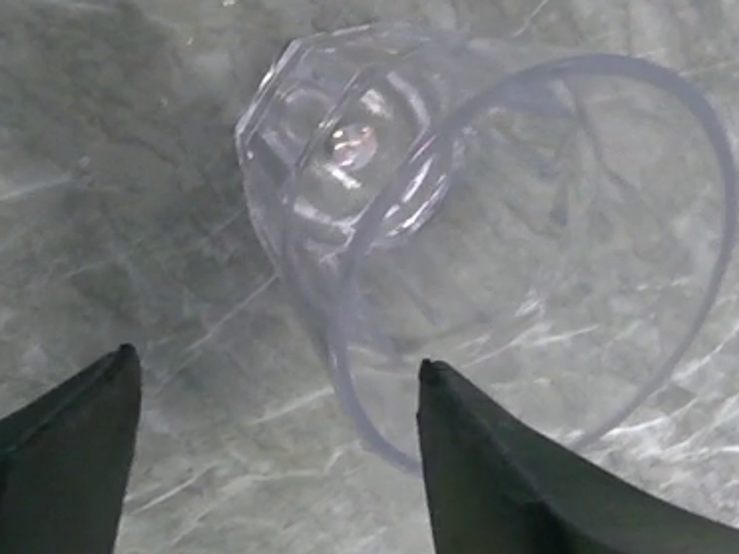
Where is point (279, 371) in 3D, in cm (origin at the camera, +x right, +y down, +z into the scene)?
(-2.7, 2.8, 23.3)

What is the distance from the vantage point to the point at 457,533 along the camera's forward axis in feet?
0.359

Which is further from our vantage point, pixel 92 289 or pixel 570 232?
pixel 570 232

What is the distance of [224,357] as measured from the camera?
0.730 feet

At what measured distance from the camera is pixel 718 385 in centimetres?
33.7

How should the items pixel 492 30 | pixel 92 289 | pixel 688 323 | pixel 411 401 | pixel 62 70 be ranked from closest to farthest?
pixel 62 70
pixel 92 289
pixel 492 30
pixel 411 401
pixel 688 323

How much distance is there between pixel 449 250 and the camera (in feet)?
0.800

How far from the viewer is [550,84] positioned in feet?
0.776

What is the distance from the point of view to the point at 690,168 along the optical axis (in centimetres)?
27.7

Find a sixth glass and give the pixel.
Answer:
(471, 218)

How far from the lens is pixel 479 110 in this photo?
0.228 m

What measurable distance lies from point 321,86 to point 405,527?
16.5cm

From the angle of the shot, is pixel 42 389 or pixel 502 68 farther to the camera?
pixel 502 68

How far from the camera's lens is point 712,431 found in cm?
34.9

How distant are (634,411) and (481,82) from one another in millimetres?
162

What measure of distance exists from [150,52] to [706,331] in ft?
0.795

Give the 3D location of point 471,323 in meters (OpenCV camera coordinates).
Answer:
(0.033, 0.015, 0.260)

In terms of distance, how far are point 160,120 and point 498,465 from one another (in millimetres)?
130
